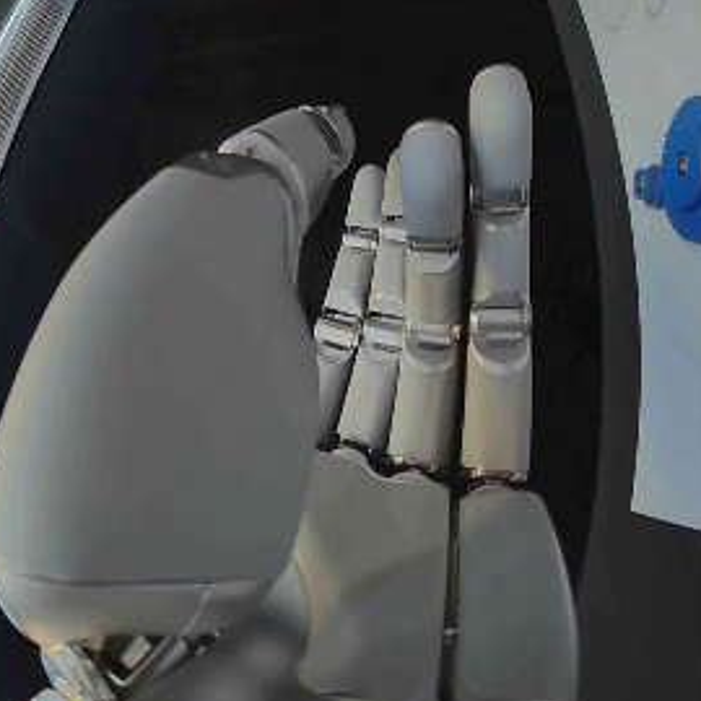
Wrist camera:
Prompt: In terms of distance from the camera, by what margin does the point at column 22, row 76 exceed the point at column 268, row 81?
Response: 7.4 in

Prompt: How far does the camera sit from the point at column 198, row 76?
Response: 28.2 in

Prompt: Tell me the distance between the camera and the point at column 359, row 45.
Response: 25.3 in

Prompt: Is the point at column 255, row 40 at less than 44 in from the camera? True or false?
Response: True

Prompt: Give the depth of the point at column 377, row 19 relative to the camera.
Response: 25.2 in

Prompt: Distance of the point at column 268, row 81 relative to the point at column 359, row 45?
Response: 8.6 in

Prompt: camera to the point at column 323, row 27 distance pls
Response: 26.1 in

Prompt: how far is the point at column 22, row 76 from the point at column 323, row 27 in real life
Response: 56.7 in

